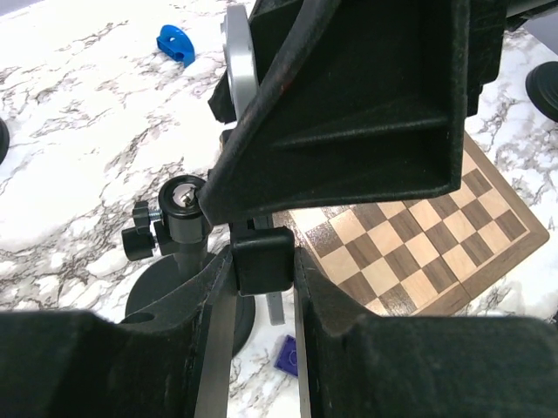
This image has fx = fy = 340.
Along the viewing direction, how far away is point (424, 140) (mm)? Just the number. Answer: 99
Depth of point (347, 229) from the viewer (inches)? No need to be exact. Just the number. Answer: 14
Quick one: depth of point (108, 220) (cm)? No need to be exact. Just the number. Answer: 35
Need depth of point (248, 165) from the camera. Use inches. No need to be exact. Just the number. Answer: 4
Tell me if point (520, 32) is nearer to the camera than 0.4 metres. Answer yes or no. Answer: No.
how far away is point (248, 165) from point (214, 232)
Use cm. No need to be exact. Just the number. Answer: 26
